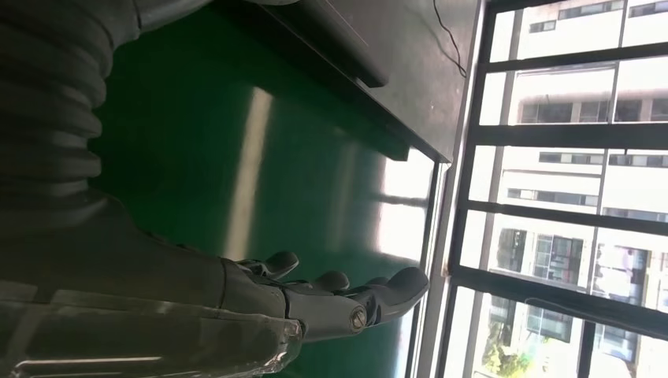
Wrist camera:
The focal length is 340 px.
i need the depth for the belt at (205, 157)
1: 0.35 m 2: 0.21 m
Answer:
1
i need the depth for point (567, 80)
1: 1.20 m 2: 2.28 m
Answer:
2
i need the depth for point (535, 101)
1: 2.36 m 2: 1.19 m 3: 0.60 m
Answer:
1
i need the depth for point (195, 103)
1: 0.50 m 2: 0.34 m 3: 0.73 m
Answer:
2
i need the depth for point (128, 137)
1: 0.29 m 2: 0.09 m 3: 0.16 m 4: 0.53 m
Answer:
1
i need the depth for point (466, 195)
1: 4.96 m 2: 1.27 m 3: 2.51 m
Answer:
3
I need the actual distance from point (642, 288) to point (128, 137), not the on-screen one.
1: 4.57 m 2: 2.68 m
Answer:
2
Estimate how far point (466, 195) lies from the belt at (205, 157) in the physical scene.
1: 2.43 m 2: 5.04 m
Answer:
1
